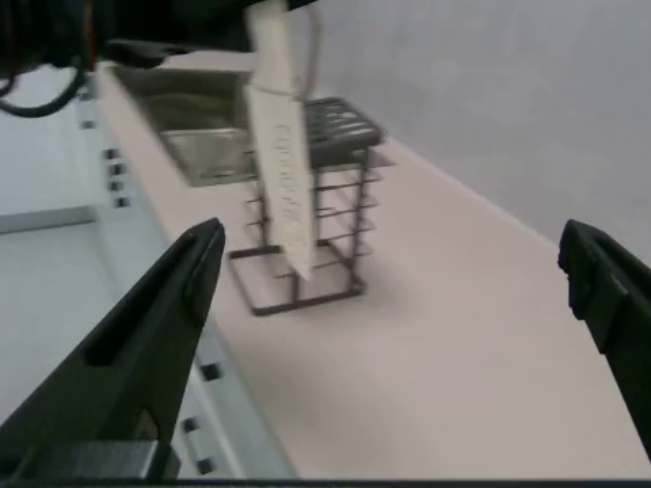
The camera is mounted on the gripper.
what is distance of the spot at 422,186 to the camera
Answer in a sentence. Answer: The spot at 422,186 appears at a camera distance of 0.781 meters.
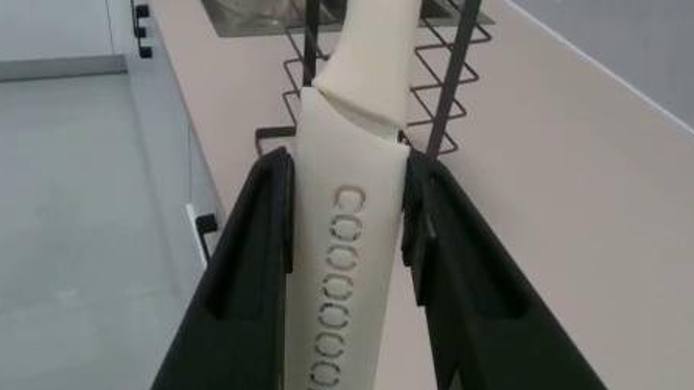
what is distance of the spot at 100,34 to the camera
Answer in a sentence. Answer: The spot at 100,34 appears at a camera distance of 1.480 meters.
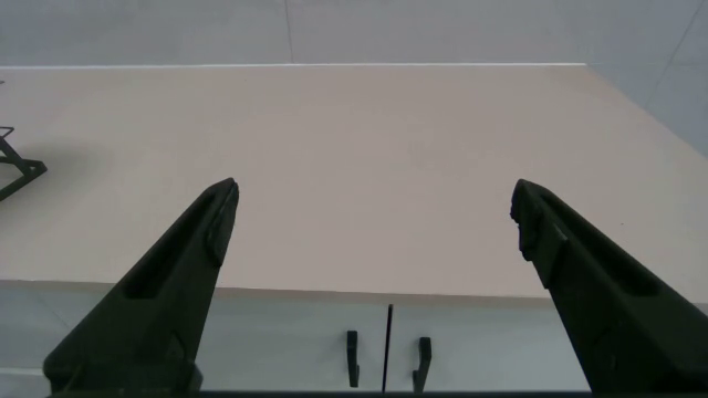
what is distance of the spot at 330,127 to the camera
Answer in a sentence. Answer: The spot at 330,127 appears at a camera distance of 0.547 meters.
